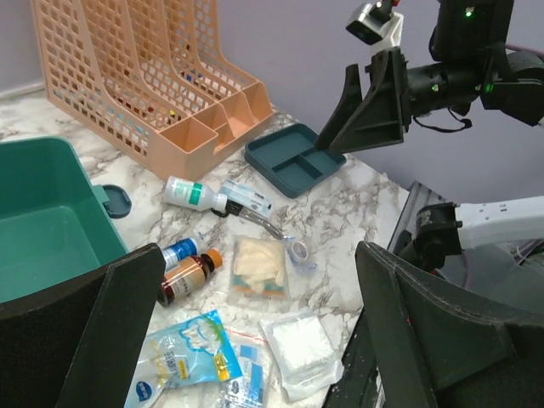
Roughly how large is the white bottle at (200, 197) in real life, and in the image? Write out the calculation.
Actual span ≈ 9.9 cm
Edge pixels: (165, 188), (225, 204)
Apparent span = √((225 − 165)² + (204 − 188)²) = 62 px
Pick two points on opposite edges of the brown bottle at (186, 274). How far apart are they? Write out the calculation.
Actual span ≈ 4.3 cm
Edge pixels: (179, 261), (196, 289)
Apparent span = √((196 − 179)² + (289 − 261)²) = 33 px
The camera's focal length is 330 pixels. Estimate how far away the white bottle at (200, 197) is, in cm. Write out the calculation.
Distance = focal length × actual span ÷ apparent span = 330 × 9.9 ÷ 62 = 52.7 cm
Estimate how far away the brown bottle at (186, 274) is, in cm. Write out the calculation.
Distance = focal length × actual span ÷ apparent span = 330 × 4.3 ÷ 33 = 43.0 cm
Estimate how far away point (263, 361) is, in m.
0.435
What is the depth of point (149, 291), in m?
0.131
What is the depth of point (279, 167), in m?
0.705
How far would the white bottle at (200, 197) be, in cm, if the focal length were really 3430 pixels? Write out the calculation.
Distance = focal length × actual span ÷ apparent span = 3430 × 9.9 ÷ 62 = 547.7 cm
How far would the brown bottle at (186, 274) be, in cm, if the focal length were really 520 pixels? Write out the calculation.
Distance = focal length × actual span ÷ apparent span = 520 × 4.3 ÷ 33 = 67.8 cm
